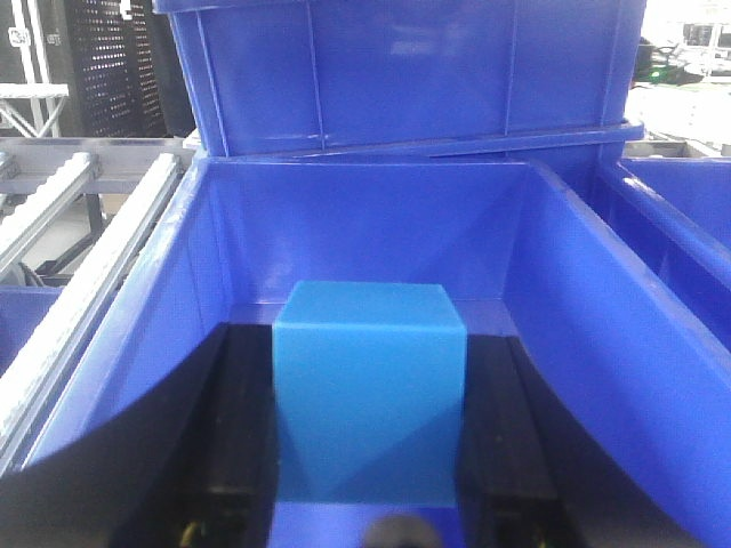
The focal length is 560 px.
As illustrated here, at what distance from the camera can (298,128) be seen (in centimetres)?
56.7

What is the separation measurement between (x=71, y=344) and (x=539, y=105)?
1.744ft

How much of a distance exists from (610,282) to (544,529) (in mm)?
380

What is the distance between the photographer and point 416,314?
10.4 centimetres

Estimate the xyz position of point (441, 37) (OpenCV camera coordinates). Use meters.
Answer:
(0.085, -0.197, 0.529)

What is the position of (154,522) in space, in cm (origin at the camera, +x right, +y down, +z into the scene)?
(-2.2, 3.1, 6.4)

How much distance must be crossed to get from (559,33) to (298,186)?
285 millimetres

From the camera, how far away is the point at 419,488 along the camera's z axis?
4.21 inches

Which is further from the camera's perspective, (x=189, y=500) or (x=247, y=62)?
(x=247, y=62)

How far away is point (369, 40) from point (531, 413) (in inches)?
19.40

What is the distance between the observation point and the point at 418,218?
582 millimetres

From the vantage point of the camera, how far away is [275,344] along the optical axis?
0.328 ft

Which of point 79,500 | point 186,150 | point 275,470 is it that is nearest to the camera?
point 79,500

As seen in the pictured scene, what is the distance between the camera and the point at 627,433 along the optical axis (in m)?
0.39

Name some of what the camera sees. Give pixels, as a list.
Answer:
- dark grey round knob (394,532)

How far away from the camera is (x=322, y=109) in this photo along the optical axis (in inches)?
21.98

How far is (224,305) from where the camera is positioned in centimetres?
57.6

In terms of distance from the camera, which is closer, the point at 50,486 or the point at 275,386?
the point at 50,486
